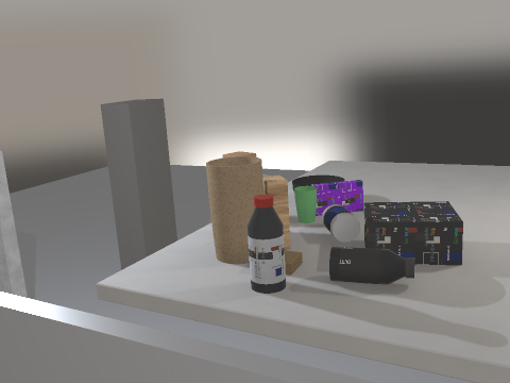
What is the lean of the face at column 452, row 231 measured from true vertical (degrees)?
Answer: 0
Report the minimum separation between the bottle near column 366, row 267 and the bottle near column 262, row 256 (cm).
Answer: 6.7
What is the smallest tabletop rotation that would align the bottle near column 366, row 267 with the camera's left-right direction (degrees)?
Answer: 16
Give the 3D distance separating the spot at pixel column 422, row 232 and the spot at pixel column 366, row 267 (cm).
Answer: 13.6
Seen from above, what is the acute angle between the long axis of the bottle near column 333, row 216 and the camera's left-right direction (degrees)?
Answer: 83
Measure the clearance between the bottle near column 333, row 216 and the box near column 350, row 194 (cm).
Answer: 7.5
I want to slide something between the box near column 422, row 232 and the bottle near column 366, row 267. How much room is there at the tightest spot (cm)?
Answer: 4.5
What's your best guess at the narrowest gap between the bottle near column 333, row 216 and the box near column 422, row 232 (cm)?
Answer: 0.7
